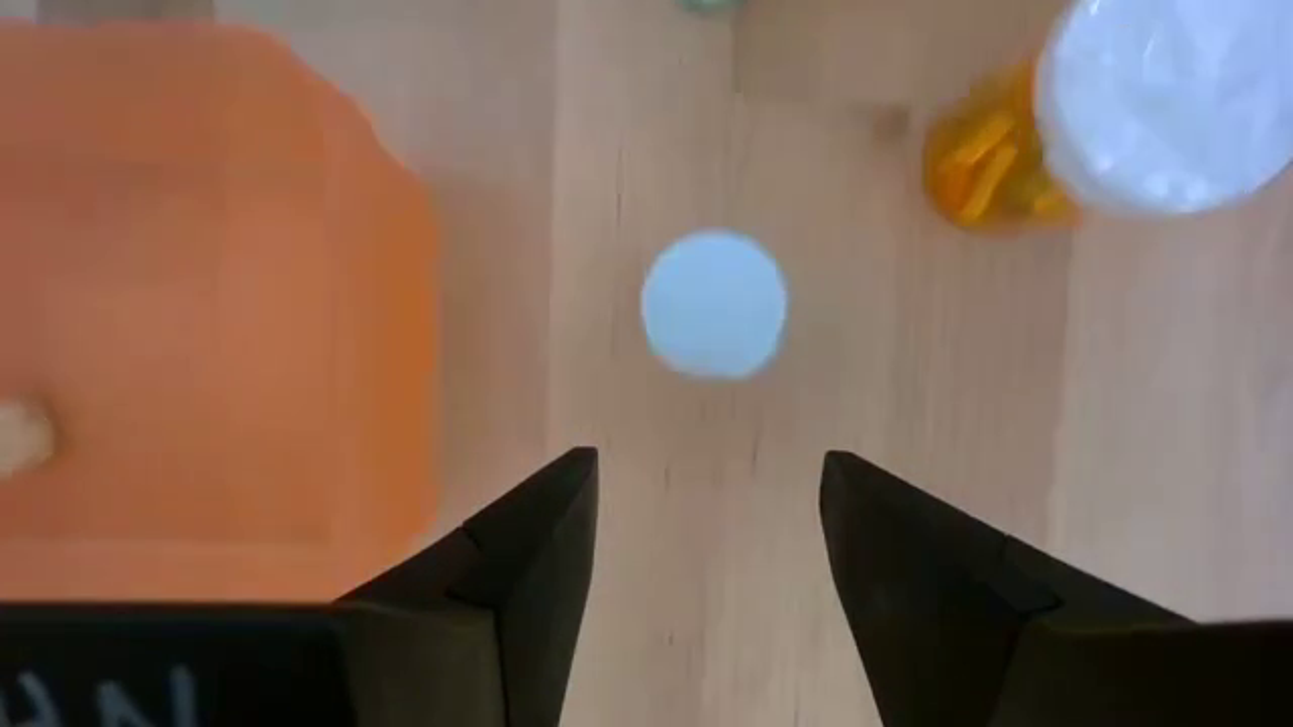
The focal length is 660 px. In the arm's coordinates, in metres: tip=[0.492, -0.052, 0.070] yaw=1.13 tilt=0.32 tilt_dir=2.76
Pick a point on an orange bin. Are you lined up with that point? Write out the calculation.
Orange bin: at (203, 283)
Where the gripper would land: (695, 430)
Error right in the image ≈ -0.137 m
Error up in the image ≈ 0.042 m
Image right, in the arm's axes = (cos(yaw), sin(yaw)) = (cos(1.13), sin(1.13)) = (0.427, 0.904)
Image up, in the arm's axes = (-sin(yaw), cos(yaw)) = (-0.904, 0.427)
Move = error right × image right + error up × image up = -0.137 × (0.427, 0.904) + 0.042 × (-0.904, 0.427) = (-0.096, -0.106) m
Goal = tip + move = (0.492, -0.052) + (-0.096, -0.106) = (0.396, -0.158) m
Length of the move = √((-0.096)² + (-0.106)²) = 0.143 m
Lined up (within 0.02 m)? 0.143 ≥ 0.02, so no
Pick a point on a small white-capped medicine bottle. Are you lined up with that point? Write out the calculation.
Small white-capped medicine bottle: at (1152, 112)
Where the gripper would land: (695, 430)
Error right in the image ≈ 0.075 m
Error up in the image ≈ 0.062 m
Image right, in the arm's axes = (cos(yaw), sin(yaw)) = (cos(1.13), sin(1.13)) = (0.427, 0.904)
Image up, in the arm's axes = (-sin(yaw), cos(yaw)) = (-0.904, 0.427)
Move = error right × image right + error up × image up = 0.075 × (0.427, 0.904) + 0.062 × (-0.904, 0.427) = (-0.024, 0.094) m
Goal = tip + move = (0.492, -0.052) + (-0.024, 0.094) = (0.468, 0.042) m
Length of the move = √((-0.024)² + 0.094²) = 0.097 m
Lined up (within 0.02 m)? 0.097 ≥ 0.02, so no
